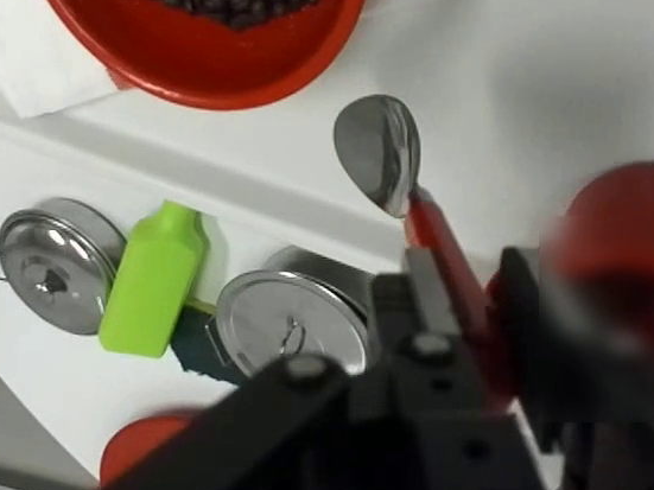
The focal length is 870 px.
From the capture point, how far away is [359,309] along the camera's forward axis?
450mm

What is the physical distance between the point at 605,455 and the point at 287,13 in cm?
29.7

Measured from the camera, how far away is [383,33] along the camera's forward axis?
38.6cm

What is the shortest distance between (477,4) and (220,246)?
0.21 metres

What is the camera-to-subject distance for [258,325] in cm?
47.2

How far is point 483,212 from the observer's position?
1.383 feet

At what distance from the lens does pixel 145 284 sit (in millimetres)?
494

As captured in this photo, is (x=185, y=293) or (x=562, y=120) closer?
(x=562, y=120)

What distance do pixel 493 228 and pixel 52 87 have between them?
247 millimetres

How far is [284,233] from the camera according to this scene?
0.45 meters

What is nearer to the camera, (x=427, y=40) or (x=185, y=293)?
(x=427, y=40)

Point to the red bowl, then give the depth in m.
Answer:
(209,67), 0.381 m

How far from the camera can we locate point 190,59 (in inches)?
15.14

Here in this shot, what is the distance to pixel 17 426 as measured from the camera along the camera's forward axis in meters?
1.36

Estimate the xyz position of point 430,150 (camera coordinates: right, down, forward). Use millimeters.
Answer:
(49, -45, 413)

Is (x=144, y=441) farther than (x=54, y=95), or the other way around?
(x=144, y=441)

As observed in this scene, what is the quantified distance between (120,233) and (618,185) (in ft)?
0.98

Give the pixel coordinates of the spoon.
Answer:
[424,227]

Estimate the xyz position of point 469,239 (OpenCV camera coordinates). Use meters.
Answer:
(0.070, -0.003, 0.433)
